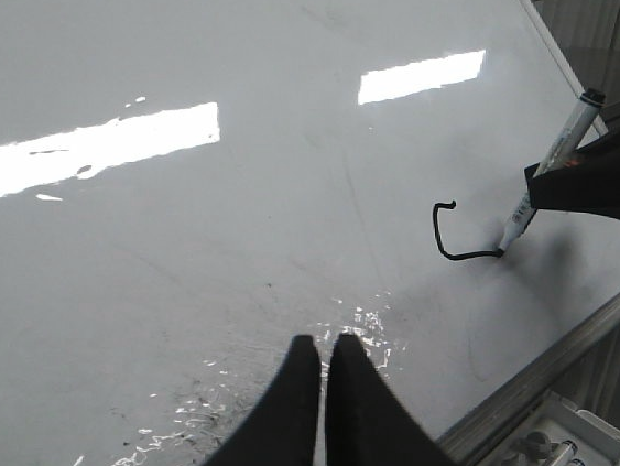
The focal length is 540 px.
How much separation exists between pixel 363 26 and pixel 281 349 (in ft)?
0.891

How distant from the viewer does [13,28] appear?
0.880 ft

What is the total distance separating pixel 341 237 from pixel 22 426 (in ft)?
0.645

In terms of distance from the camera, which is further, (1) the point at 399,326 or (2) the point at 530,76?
(2) the point at 530,76

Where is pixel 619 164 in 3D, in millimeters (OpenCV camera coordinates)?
(203, -45, 353)

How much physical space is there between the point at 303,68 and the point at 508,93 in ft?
0.795

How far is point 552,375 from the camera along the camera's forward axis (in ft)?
1.302

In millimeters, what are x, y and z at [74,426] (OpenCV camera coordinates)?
(-97, 80, 231)

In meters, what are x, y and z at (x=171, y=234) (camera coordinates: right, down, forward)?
(-0.072, 0.000, 0.284)

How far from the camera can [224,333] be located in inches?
11.07

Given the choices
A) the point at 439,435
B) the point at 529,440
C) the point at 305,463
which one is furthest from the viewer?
the point at 529,440

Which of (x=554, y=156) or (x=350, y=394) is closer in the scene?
(x=350, y=394)

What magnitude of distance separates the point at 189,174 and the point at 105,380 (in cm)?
11.5

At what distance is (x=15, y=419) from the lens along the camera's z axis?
0.221 metres

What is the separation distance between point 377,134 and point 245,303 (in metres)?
0.174

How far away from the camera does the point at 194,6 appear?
33.5cm

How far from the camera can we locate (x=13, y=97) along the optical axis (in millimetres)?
262

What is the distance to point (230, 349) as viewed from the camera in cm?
28.0

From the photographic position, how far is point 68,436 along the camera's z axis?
0.229 meters

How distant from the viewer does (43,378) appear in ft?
0.759

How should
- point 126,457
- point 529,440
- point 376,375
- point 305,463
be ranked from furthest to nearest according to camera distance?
point 529,440
point 126,457
point 376,375
point 305,463

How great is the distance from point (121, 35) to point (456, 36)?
324 mm

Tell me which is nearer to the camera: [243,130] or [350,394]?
[350,394]
